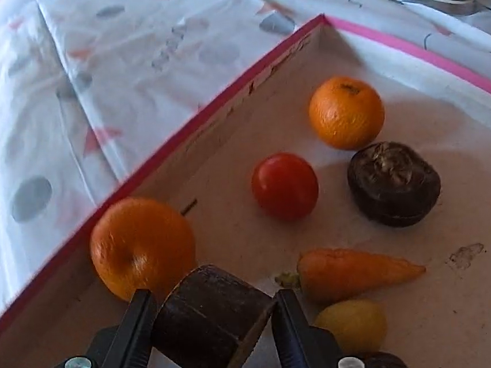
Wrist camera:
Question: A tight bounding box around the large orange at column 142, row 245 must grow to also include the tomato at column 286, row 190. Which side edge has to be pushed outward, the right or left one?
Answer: right

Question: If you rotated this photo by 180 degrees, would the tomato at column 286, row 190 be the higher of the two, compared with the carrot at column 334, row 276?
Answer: no

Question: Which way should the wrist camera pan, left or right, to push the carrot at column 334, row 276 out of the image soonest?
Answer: left

